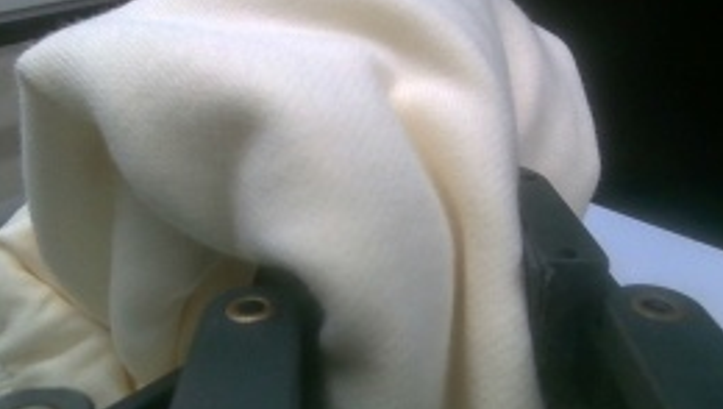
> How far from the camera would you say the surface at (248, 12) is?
around 8.5 centimeters
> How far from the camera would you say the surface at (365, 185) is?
around 7.2 centimeters
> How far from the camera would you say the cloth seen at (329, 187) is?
around 7.1 centimeters
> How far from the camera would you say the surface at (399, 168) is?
around 7.4 centimeters
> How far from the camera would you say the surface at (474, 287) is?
around 7.9 centimeters
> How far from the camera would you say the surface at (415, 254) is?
around 7.5 centimeters
